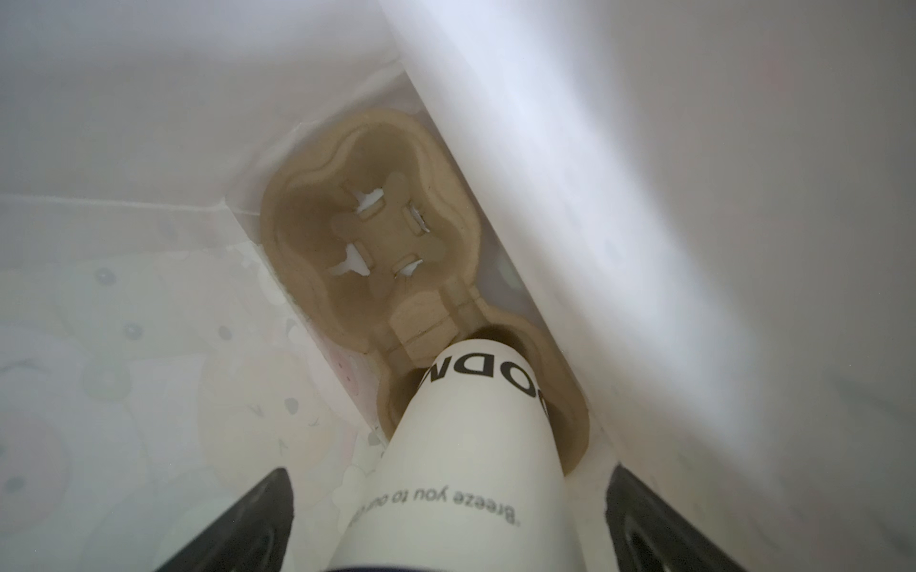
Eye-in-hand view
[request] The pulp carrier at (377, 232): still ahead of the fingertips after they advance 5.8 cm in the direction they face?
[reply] yes
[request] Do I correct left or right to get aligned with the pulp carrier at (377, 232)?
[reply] left
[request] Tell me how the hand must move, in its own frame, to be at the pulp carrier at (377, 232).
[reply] left 4.0 cm, up 3.7 cm, forward 12.4 cm
